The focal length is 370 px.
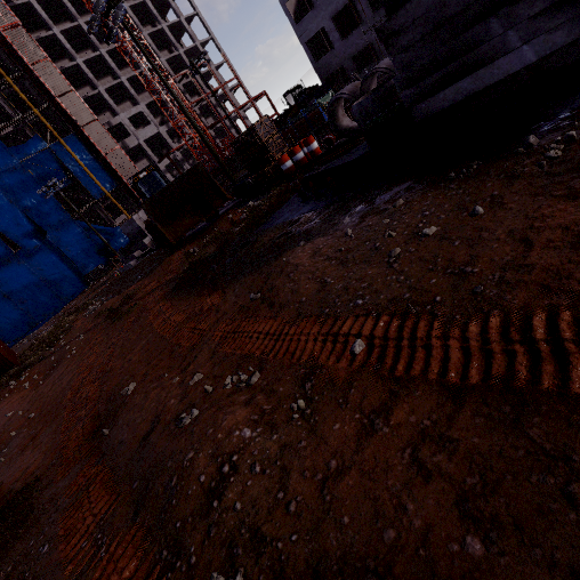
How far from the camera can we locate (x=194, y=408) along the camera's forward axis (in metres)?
4.20

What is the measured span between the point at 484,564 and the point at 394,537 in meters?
0.47

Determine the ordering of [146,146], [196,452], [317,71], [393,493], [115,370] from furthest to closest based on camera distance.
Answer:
[146,146]
[317,71]
[115,370]
[196,452]
[393,493]

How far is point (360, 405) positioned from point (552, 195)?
3018 millimetres

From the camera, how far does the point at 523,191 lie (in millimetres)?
4214

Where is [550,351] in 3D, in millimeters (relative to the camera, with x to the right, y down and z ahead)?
(1647, 391, 2270)

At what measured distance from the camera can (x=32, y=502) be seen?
5.03 meters

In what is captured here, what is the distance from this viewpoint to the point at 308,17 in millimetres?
40037

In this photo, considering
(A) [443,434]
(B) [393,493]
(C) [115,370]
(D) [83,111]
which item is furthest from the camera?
(D) [83,111]

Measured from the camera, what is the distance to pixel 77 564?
3.16m

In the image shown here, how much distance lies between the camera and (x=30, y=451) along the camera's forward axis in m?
7.35

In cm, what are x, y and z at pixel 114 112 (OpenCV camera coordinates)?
(-2571, -2583, 5577)

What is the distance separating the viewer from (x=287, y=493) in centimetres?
255

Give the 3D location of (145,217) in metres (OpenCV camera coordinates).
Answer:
(-12.01, -5.92, 30.98)

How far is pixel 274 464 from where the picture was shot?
280 centimetres

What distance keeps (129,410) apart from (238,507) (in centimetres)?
326

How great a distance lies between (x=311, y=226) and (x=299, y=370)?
5.03 metres

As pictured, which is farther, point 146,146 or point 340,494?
point 146,146

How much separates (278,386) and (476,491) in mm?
2142

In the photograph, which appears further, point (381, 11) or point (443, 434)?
point (381, 11)

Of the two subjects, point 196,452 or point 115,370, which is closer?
point 196,452

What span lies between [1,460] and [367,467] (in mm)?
9278

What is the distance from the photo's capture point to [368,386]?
3012mm
